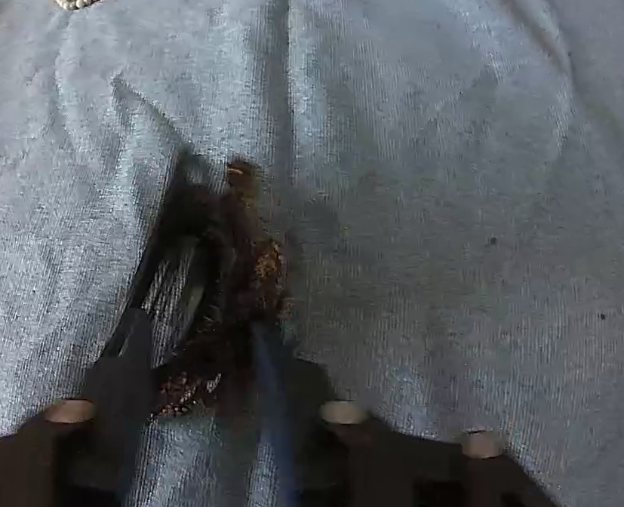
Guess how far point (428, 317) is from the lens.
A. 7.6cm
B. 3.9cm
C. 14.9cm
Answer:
C.
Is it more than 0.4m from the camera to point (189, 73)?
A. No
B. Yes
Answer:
A.
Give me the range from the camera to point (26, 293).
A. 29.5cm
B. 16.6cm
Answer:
B.
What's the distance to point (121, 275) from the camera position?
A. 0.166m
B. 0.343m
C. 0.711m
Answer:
A.
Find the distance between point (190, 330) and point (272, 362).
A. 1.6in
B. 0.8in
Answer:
A.
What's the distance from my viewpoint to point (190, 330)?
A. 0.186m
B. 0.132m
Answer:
B.
